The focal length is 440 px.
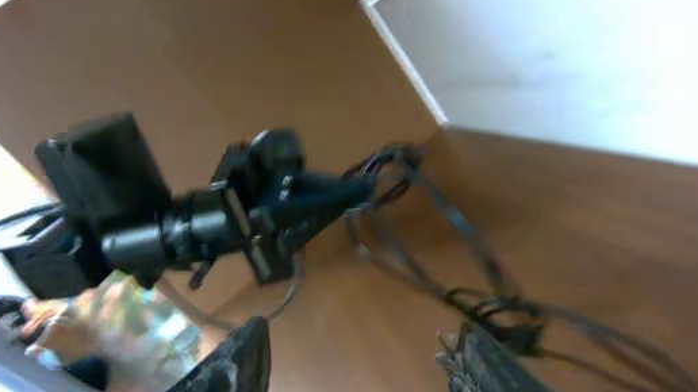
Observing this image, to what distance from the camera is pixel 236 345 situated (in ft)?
0.258

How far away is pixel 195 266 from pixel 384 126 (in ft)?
2.699

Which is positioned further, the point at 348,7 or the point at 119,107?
the point at 348,7

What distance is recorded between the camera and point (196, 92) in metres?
0.985

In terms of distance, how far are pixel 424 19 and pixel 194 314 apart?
0.860 m

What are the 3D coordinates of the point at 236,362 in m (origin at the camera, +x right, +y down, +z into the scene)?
(-0.018, 0.027, 0.072)

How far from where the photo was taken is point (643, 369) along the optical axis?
38.3 cm

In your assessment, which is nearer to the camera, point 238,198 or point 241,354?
point 241,354

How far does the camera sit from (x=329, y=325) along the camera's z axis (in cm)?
75.1

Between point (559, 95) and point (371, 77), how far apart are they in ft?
1.682

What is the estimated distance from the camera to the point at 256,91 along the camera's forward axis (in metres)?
1.015

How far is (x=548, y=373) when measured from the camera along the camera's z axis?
43.7 centimetres

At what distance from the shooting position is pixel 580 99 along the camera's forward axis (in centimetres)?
62.8

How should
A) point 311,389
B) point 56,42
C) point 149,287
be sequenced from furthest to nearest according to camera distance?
point 56,42, point 311,389, point 149,287

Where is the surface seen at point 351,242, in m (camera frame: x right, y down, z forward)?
(0.006, 0.099, 0.948)

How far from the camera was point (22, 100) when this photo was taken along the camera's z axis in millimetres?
902

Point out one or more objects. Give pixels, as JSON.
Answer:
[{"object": "cables", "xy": [480, 281]}]

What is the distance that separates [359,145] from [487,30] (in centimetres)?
46.9
